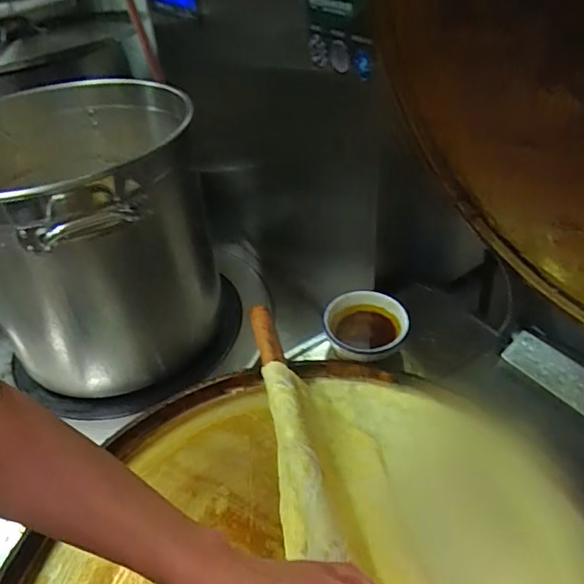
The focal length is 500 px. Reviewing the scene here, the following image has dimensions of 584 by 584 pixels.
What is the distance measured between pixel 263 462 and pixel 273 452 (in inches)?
0.65

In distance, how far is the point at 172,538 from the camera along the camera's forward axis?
333 millimetres

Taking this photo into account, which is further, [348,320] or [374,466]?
[348,320]

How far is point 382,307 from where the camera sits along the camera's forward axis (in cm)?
68.8

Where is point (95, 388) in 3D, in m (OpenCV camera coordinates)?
(-0.320, 0.157, 0.812)

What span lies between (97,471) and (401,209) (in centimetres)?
85.5

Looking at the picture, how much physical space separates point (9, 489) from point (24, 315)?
0.475m

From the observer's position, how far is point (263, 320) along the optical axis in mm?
601

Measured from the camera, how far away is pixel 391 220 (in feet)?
3.596

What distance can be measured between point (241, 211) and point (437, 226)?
18.39 inches

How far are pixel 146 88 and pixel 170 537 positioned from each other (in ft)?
2.355

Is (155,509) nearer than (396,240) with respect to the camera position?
Yes

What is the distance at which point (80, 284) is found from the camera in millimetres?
738

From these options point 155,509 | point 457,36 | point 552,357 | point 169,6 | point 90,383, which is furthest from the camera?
point 169,6

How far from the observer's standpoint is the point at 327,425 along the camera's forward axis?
21.23 inches

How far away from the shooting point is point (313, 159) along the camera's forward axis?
981mm

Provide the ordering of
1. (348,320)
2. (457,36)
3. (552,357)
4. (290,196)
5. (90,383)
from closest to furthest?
(457,36) → (552,357) → (348,320) → (90,383) → (290,196)

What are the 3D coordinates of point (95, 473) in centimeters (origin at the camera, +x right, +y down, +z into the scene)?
(-13.0, 12.0, 32.9)

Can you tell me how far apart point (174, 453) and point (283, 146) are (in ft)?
2.117

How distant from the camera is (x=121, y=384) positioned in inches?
32.45

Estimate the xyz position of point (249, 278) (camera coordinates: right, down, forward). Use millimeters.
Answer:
(-90, -29, 1044)

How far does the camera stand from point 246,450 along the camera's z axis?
532 millimetres
